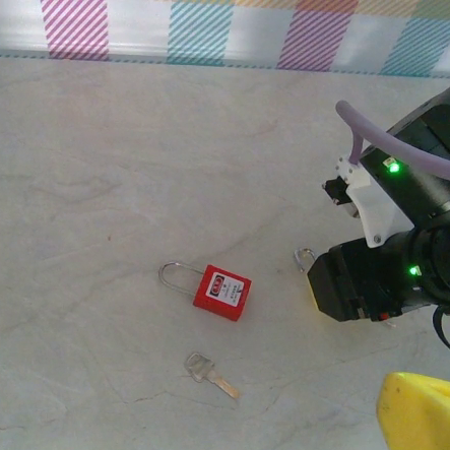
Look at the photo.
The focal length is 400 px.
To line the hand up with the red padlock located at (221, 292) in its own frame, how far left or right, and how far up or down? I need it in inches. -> 1.7 in right and 5.1 in down.
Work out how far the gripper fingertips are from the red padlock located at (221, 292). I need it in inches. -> About 11.1 in.
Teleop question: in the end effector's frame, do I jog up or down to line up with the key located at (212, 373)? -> Down.
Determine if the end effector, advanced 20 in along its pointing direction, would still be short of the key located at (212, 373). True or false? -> False.
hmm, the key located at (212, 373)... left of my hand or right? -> Right.
